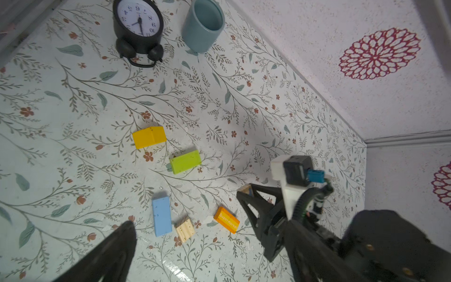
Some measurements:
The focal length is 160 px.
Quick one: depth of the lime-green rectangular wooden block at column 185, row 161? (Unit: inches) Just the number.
12.6
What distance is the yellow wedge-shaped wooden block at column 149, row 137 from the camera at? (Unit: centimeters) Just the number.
28.5
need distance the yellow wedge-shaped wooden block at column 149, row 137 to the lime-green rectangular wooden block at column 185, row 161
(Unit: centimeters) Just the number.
8.2
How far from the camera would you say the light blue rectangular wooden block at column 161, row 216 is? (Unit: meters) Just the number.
0.287
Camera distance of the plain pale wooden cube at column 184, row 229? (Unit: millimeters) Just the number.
304
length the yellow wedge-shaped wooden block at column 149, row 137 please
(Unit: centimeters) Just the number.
5.6
